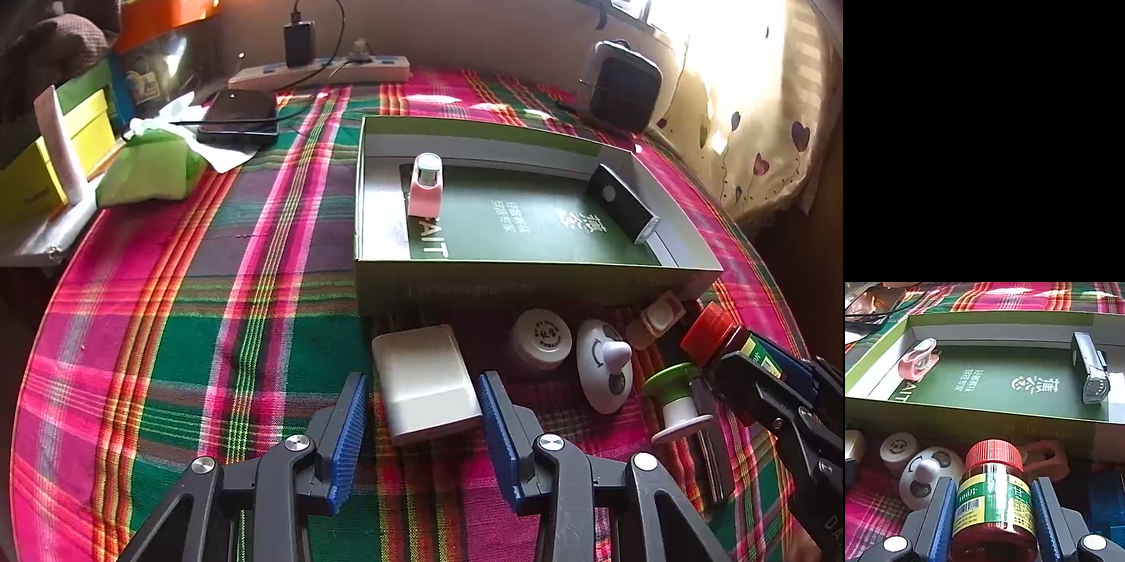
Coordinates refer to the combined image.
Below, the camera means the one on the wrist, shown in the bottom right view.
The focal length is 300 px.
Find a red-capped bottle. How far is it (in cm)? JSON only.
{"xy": [995, 508], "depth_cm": 9.8}
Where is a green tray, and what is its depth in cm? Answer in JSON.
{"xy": [993, 421], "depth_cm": 18.2}
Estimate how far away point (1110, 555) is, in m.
0.070
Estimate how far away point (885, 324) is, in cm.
40.2
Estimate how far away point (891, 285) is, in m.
0.541
